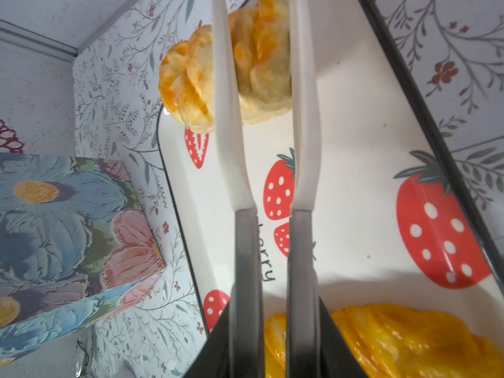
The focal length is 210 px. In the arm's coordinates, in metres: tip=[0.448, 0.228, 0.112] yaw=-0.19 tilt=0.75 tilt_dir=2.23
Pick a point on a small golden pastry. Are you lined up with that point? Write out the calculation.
Small golden pastry: pixel (403, 343)
Where the gripper would land if lowered straight down: (337, 251)
Offset right in the image ≈ 0.047 m
Offset up in the image ≈ -0.033 m
Image right, in the arm's axes = (cos(yaw), sin(yaw)) = (cos(-0.19), sin(-0.19)) = (0.982, -0.189)
Image up, in the arm's axes = (-sin(yaw), cos(yaw)) = (0.189, 0.982)
Move = offset right × image right + offset up × image up = 0.047 × (0.982, -0.189) + (-0.033) × (0.189, 0.982) = (0.040, -0.041) m
New position = tip + move = (0.448, 0.228) + (0.040, -0.041) = (0.488, 0.187) m
Distance to move = √(0.040² + (-0.041)²) = 0.057 m
Lined up (within 0.02 m)? 0.057 ≥ 0.02, so no
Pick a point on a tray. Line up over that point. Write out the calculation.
Tray: pixel (380, 215)
Where the gripper would land if lowered straight down: (337, 251)
Offset right in the image ≈ 0.031 m
Offset up in the image ≈ 0.029 m
Image right, in the arm's axes = (cos(yaw), sin(yaw)) = (cos(-0.19), sin(-0.19)) = (0.982, -0.189)
Image up, in the arm's axes = (-sin(yaw), cos(yaw)) = (0.189, 0.982)
Move = offset right × image right + offset up × image up = 0.031 × (0.982, -0.189) + 0.029 × (0.189, 0.982) = (0.036, 0.023) m
New position = tip + move = (0.448, 0.228) + (0.036, 0.023) = (0.484, 0.251) m
Distance to move = √(0.036² + 0.023²) = 0.043 m
Lined up before moving (within 0.02 m)? 0.043 ≥ 0.02, so no
